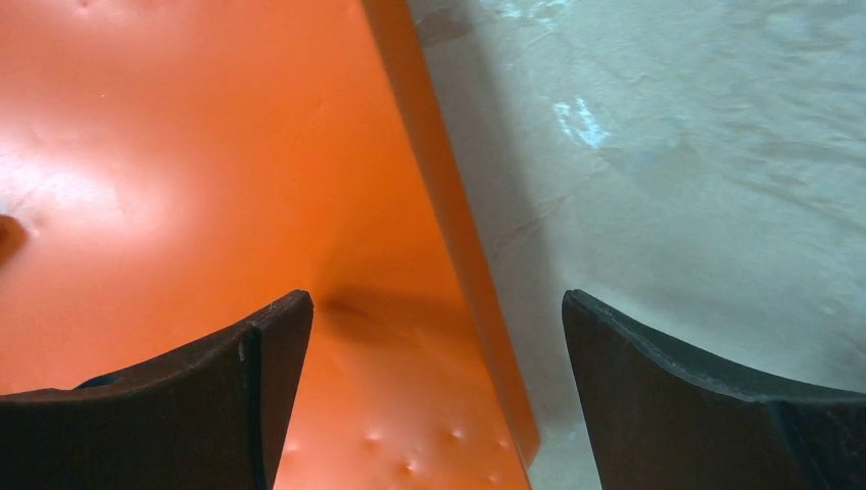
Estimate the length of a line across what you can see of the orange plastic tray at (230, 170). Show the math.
True size: about 18.2 cm
Opposite edges: (21, 245), (479, 245)
Apparent size = 479 - 21 = 458 px
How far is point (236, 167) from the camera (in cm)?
15.6
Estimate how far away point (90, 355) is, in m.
0.18
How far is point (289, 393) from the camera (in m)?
0.13
